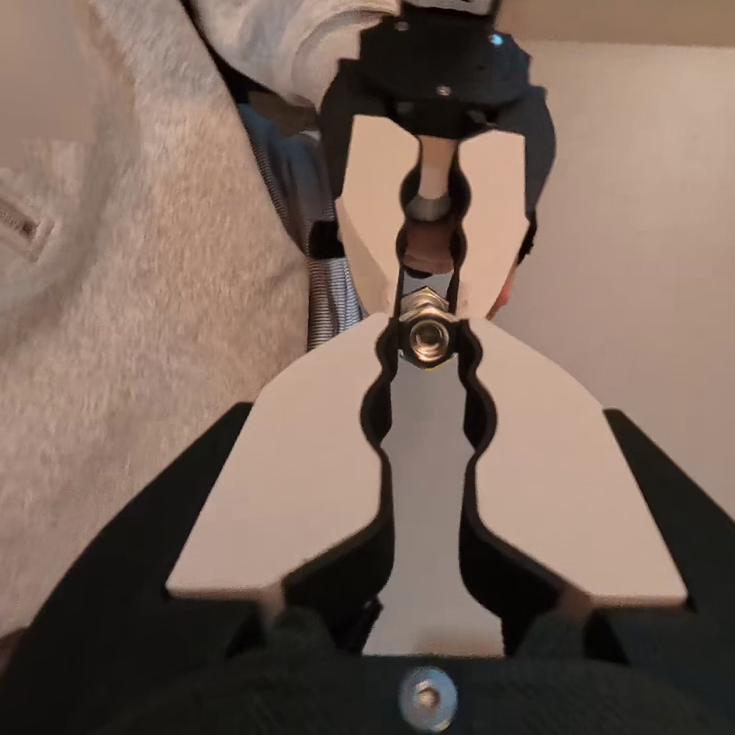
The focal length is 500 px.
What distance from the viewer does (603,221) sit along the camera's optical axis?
1.076 ft

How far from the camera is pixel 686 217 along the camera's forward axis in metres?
0.316

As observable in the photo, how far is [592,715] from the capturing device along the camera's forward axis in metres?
0.048

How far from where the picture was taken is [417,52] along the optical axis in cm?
20.5

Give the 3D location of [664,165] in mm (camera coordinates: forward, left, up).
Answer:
(322, -209, 142)

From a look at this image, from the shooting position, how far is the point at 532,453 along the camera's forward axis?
84mm

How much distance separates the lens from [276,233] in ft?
1.162

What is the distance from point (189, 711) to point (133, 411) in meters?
0.269

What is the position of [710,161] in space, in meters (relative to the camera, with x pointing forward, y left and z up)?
(0.316, -0.239, 0.144)

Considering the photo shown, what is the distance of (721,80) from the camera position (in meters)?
0.319

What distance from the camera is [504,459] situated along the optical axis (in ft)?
0.272

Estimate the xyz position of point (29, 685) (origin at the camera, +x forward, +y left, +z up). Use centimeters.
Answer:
(6.1, 3.5, -3.4)

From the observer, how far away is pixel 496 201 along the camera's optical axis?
181 millimetres

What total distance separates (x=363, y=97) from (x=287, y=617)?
19.5 cm
